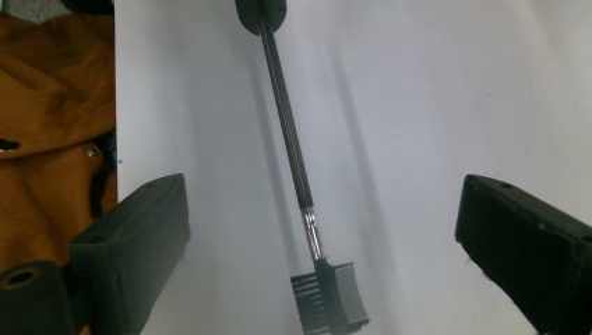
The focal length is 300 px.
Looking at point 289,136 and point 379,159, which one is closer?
point 289,136

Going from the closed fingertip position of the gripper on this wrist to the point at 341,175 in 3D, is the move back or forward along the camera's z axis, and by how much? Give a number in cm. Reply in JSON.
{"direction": "forward", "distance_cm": 7.0}

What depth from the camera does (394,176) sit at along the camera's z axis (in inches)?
7.07

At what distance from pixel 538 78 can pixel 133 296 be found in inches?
9.09

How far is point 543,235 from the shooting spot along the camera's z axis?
0.065 metres

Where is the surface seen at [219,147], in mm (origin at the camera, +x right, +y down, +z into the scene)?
(-47, -12, 190)

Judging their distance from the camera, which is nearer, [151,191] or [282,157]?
[151,191]

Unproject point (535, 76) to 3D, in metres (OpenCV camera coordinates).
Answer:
(0.146, -0.055, 0.182)

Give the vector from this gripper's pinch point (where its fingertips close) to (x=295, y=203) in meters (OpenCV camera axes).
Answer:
(-0.009, 0.015, 0.069)

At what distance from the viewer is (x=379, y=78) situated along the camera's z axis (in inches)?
7.46

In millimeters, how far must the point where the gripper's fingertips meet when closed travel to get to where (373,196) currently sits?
77

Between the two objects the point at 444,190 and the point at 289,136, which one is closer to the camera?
the point at 289,136

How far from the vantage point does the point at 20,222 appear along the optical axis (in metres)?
0.206

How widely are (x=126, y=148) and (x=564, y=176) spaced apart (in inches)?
10.38

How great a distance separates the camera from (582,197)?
17.0cm

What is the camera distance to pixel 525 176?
174 millimetres

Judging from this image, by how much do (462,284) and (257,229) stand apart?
0.392ft

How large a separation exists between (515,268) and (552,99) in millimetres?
159

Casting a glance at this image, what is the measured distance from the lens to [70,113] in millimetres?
248

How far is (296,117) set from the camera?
7.46 inches

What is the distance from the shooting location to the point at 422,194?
17.7 centimetres

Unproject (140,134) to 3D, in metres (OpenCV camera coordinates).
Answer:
(-0.100, -0.021, 0.194)

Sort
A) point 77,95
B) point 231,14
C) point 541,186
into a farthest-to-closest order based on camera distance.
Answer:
1. point 77,95
2. point 231,14
3. point 541,186

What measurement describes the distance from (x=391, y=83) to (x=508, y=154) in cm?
8.0

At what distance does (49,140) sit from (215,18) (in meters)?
0.158

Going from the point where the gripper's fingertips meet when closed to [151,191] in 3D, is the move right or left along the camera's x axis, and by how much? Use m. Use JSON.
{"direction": "left", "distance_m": 0.047}

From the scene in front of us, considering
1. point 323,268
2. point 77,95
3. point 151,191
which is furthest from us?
point 77,95
